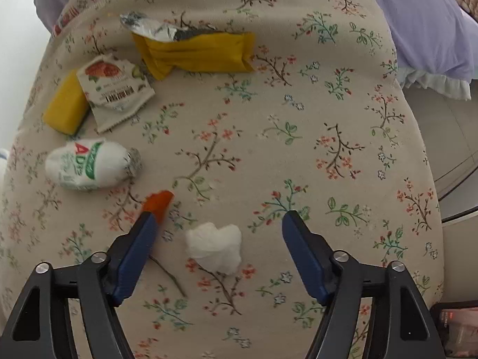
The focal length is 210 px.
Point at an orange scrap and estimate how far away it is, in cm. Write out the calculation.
Location: (158, 201)
Edges: (145, 199), (167, 209)
Apparent size = √((167 - 145)² + (209 - 199)²) = 24 px
Real size ≈ 1.9 cm
Distance from the camera = focal length × real size / apparent size = 210 × 1.9 / 24 = 16.6 cm
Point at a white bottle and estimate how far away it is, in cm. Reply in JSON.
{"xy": [90, 164], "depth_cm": 17.0}
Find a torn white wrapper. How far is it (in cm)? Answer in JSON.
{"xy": [114, 91], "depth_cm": 21.6}
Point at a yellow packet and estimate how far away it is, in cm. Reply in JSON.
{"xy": [198, 55], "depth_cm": 19.3}
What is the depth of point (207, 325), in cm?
13.2
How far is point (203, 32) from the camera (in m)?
0.173
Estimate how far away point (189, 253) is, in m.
0.145
